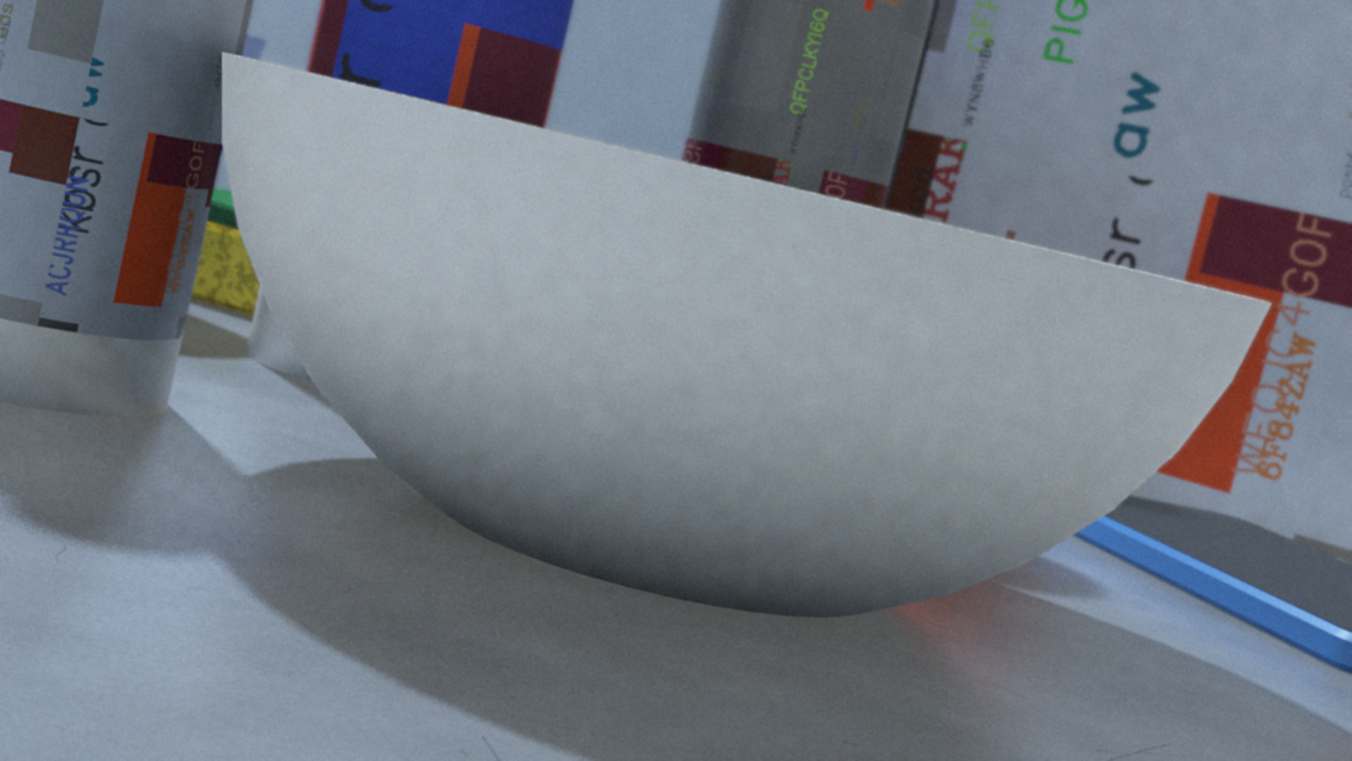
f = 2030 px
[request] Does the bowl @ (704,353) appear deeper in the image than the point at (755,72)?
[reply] no
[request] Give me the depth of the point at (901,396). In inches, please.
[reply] 11.5
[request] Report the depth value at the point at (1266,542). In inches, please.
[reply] 21.3
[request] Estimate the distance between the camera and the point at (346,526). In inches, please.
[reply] 13.1
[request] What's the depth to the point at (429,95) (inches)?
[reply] 18.6
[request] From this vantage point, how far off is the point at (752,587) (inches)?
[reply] 12.9
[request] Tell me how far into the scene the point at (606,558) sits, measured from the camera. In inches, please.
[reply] 12.9
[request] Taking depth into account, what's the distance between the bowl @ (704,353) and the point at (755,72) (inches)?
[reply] 8.6
